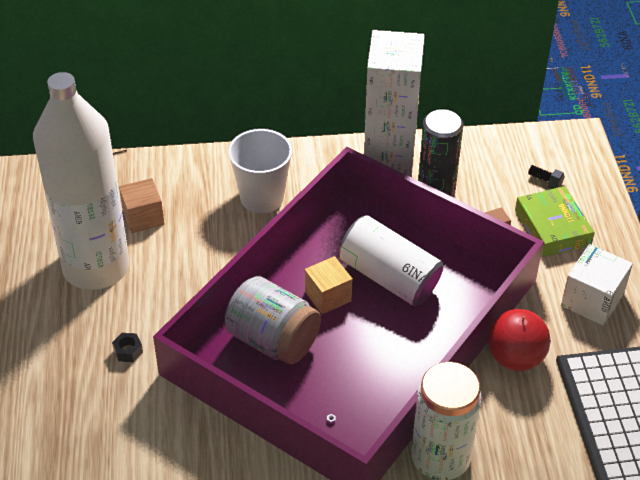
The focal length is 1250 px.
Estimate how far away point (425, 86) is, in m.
2.153
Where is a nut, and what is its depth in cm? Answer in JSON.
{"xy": [126, 341], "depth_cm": 153.8}
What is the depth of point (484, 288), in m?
1.606
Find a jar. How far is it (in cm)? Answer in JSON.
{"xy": [445, 421], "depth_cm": 132.5}
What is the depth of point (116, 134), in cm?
216.2
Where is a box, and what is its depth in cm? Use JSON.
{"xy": [393, 98], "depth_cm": 161.6}
